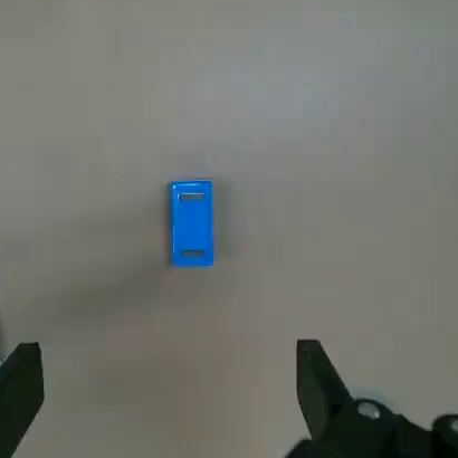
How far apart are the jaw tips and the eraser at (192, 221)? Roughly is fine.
39 cm
